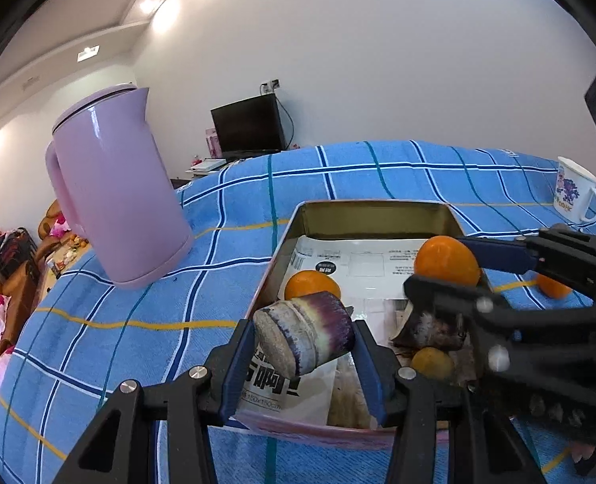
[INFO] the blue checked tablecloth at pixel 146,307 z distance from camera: 210 mm
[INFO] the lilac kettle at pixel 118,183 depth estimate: 198 mm
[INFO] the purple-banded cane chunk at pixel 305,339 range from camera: 93 mm
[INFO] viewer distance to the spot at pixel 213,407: 60 mm
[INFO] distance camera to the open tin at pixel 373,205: 227 mm
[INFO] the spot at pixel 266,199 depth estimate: 324 mm
